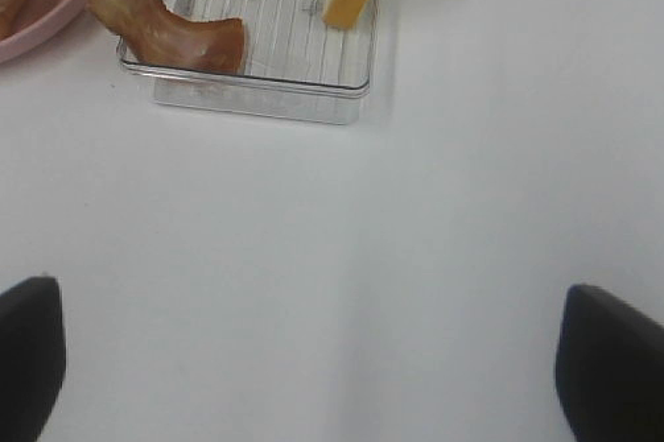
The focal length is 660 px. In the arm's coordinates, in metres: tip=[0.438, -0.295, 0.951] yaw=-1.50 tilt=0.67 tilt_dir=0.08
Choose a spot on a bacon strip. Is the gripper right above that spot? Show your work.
Bacon strip: at (152, 21)
Going straight down, the gripper lands at: (310, 352)
Gap right in the picture ~ -0.085 m
Gap up in the picture ~ 0.169 m
Picture right, in the arm's axes = (cos(yaw), sin(yaw)) = (cos(-1.50), sin(-1.50)) = (0.071, -0.997)
Picture up, in the arm's axes = (-sin(yaw), cos(yaw)) = (0.997, 0.071)
Move = gap right * picture right + gap up * picture up = -0.085 * (0.071, -0.997) + 0.169 * (0.997, 0.071) = (0.162, 0.097) m
New position = tip + move = (0.438, -0.295) + (0.162, 0.097) = (0.600, -0.198) m
Distance to move = sqrt(0.162**2 + 0.097**2) = 0.189 m
Lined up (within 0.02 m)? 0.189 >= 0.02, so no
